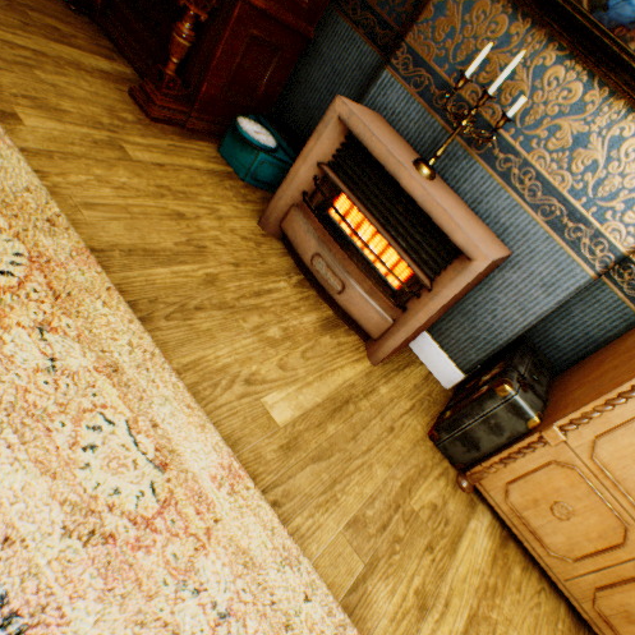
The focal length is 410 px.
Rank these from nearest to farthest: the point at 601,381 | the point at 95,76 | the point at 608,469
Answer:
the point at 608,469
the point at 601,381
the point at 95,76

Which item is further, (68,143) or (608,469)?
(68,143)

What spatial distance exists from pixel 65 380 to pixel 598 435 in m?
2.11

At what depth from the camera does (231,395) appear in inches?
66.7

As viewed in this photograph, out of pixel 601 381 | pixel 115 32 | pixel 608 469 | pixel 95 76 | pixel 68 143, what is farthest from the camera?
pixel 115 32

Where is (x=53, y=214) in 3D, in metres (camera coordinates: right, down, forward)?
(-1.06, -0.41, 1.74)

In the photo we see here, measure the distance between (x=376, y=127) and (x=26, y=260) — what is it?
5.85 feet

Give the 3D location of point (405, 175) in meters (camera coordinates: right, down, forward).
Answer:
(0.45, -0.71, 2.09)

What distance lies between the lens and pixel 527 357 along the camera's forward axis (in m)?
2.36

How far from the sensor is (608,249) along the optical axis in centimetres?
208

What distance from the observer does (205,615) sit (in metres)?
1.09

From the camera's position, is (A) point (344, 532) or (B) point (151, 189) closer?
(A) point (344, 532)

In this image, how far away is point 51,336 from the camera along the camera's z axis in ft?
4.56

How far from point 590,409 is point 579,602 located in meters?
1.04

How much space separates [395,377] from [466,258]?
0.85m

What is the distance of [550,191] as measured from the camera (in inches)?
86.2

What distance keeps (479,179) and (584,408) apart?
139 centimetres

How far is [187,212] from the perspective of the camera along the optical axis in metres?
2.36

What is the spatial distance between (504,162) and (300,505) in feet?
6.83

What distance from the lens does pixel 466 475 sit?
6.99ft

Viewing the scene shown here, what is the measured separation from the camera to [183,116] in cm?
294

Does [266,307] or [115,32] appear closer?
[266,307]

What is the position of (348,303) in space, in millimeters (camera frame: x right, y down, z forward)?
(189, -76, 2429)
